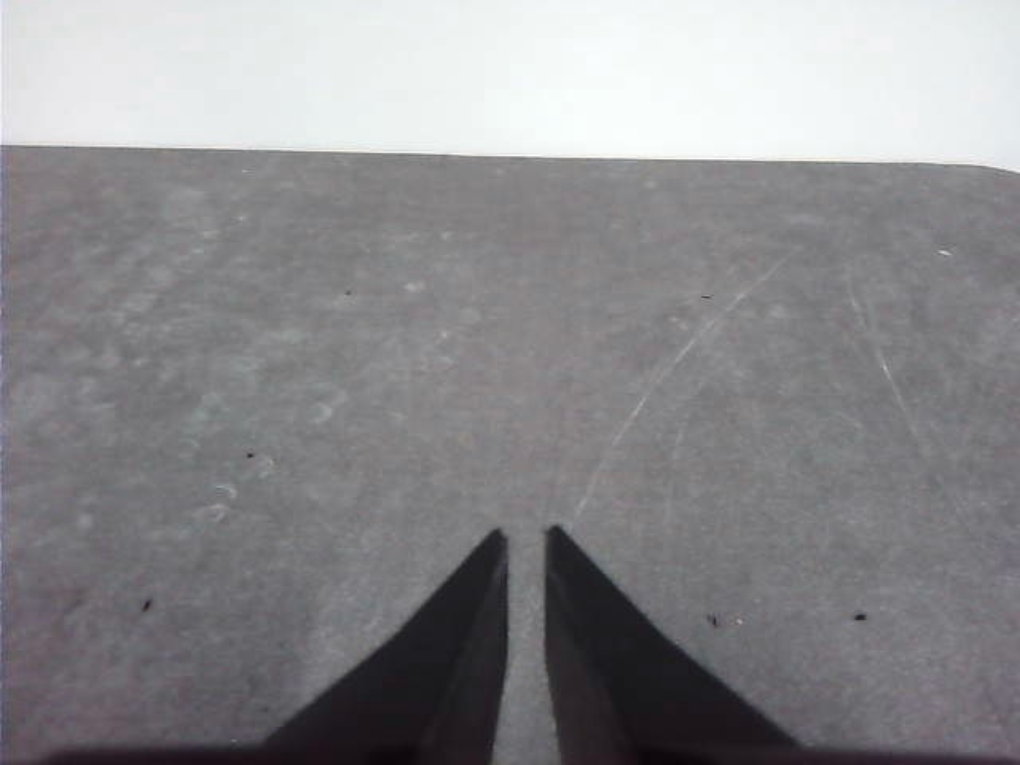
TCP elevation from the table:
11.7 cm.
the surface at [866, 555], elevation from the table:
0.0 cm.
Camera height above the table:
21.1 cm.
